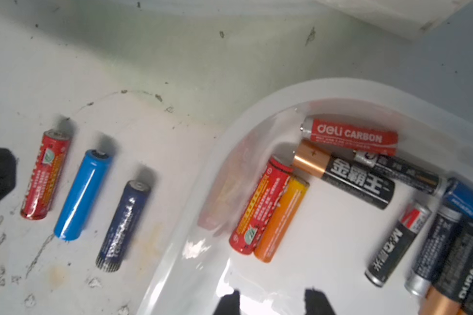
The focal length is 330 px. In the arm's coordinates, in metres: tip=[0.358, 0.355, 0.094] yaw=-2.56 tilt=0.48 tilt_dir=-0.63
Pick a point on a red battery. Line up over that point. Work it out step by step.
Red battery: pixel (54, 144)
Where the gripper would land: (288, 225)
Error right in the picture ≈ -0.133 m
Error up in the picture ≈ 0.034 m
Picture right, in the arm's axes = (cos(yaw), sin(yaw)) = (cos(-2.56), sin(-2.56)) = (-0.836, -0.549)
Picture up, in the arm's axes = (-sin(yaw), cos(yaw)) = (0.549, -0.836)
Move = error right × picture right + error up × picture up = -0.133 × (-0.836, -0.549) + 0.034 × (0.549, -0.836) = (0.130, 0.045) m
New position = tip + move = (0.358, 0.355) + (0.130, 0.045) = (0.488, 0.400) m
Distance to move = √(0.130² + 0.045²) = 0.138 m
Lined up before moving (within 0.02 m)? 0.138 ≥ 0.02, so no
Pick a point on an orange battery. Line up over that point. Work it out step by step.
Orange battery: pixel (287, 207)
Where the gripper would land: (288, 225)
Error right in the picture ≈ 0.000 m
Error up in the picture ≈ 0.009 m
Picture right, in the arm's axes = (cos(yaw), sin(yaw)) = (cos(-2.56), sin(-2.56)) = (-0.836, -0.549)
Picture up, in the arm's axes = (-sin(yaw), cos(yaw)) = (0.549, -0.836)
Move = error right × picture right + error up × picture up = 0.000 × (-0.836, -0.549) + 0.009 × (0.549, -0.836) = (0.005, -0.008) m
New position = tip + move = (0.358, 0.355) + (0.005, -0.008) = (0.363, 0.347) m
Distance to move = √(0.005² + (-0.008)²) = 0.009 m
Lined up before moving (within 0.02 m)? 0.009 < 0.02, so yes
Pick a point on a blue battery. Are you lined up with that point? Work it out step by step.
Blue battery: pixel (93, 168)
Where the gripper would land: (288, 225)
Error right in the picture ≈ -0.107 m
Error up in the picture ≈ 0.023 m
Picture right, in the arm's axes = (cos(yaw), sin(yaw)) = (cos(-2.56), sin(-2.56)) = (-0.836, -0.549)
Picture up, in the arm's axes = (-sin(yaw), cos(yaw)) = (0.549, -0.836)
Move = error right × picture right + error up × picture up = -0.107 × (-0.836, -0.549) + 0.023 × (0.549, -0.836) = (0.102, 0.040) m
New position = tip + move = (0.358, 0.355) + (0.102, 0.040) = (0.460, 0.395) m
Distance to move = √(0.102² + 0.040²) = 0.110 m
Lined up (within 0.02 m)? 0.110 ≥ 0.02, so no
